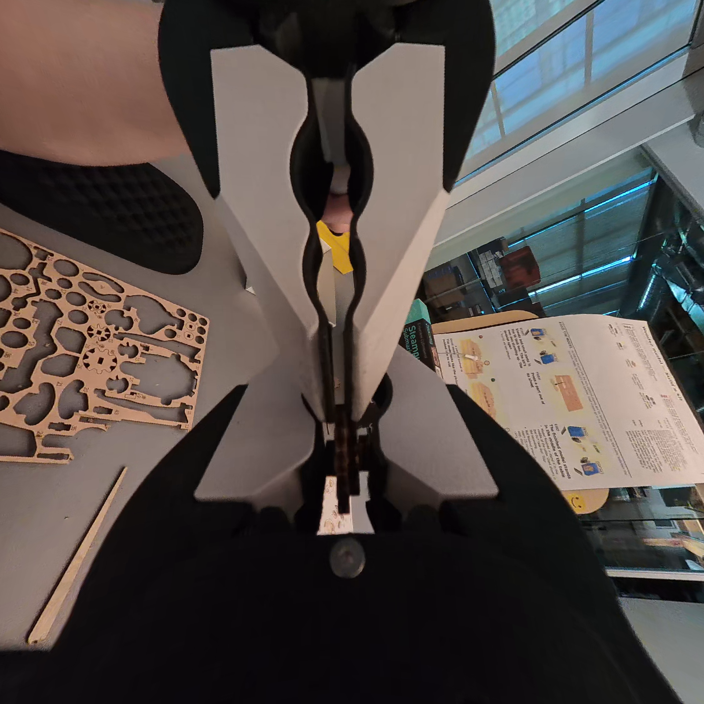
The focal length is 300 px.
| camera range to the point at [536, 320] | 54.2 cm |
| the instruction sheet located at [571, 396] depth (from camera) | 47.6 cm |
| farther from camera (the point at [656, 55] vs the point at [613, 223]) | the point at [613, 223] |
